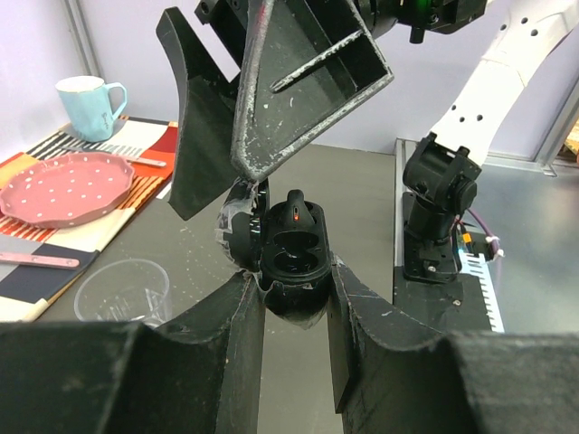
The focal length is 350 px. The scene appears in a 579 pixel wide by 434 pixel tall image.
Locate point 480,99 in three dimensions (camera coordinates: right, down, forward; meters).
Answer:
(0.218, -0.139, 0.409)

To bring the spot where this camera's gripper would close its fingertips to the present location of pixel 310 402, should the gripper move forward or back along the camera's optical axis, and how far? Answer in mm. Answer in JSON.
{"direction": "forward", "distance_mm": 198}

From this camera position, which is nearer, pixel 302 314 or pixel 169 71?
pixel 302 314

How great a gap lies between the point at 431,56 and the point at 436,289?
460mm

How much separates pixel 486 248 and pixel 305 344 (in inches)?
12.59

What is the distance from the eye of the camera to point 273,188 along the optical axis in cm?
62.6

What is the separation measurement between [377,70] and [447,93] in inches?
25.61

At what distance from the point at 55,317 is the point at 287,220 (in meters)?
0.402

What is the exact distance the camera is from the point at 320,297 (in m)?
0.118

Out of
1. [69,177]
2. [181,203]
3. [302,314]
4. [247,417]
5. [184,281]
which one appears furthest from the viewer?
[69,177]

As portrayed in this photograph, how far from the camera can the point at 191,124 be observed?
0.184 meters

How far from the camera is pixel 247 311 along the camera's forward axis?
0.088 metres

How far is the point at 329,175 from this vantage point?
2.186 feet

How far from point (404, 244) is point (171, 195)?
40.9 cm

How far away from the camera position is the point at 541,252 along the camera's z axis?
20.63 inches

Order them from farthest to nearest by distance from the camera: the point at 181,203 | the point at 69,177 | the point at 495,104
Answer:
the point at 69,177 → the point at 495,104 → the point at 181,203

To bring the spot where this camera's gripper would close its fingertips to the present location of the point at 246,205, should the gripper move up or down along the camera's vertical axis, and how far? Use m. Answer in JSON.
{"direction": "up", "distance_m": 0.023}

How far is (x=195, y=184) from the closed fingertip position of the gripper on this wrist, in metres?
0.068

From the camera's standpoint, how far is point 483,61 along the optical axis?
412mm

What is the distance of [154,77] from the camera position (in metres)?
0.815

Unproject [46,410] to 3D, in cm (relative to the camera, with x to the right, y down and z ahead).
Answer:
(-2.0, 1.6, 2.9)

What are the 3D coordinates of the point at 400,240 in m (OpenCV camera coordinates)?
(0.159, 0.035, 0.528)

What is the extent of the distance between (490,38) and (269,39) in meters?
0.669

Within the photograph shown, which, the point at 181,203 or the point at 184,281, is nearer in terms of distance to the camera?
the point at 181,203

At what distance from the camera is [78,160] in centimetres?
63.9

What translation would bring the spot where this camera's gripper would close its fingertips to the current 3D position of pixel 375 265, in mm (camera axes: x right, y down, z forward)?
(113, 48, 344)

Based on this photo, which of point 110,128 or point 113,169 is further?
point 110,128
